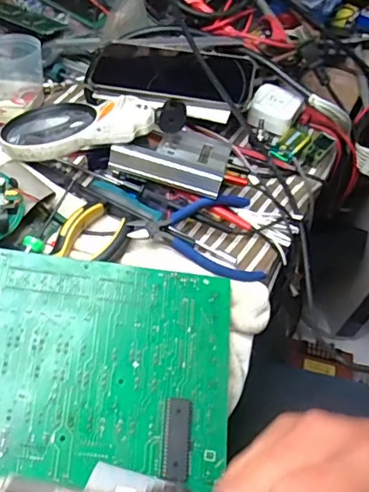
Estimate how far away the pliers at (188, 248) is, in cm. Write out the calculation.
Edges: (129, 223), (265, 278)
Actual size across the view ≈ 12.6 cm
Size in the image = √((265 - 129)² + (278 - 223)²) = 147 px
Focal length ≈ 530 px
Distance = focal length × actual size / size in the image = 530 × 12.6 / 147 = 45.4 cm
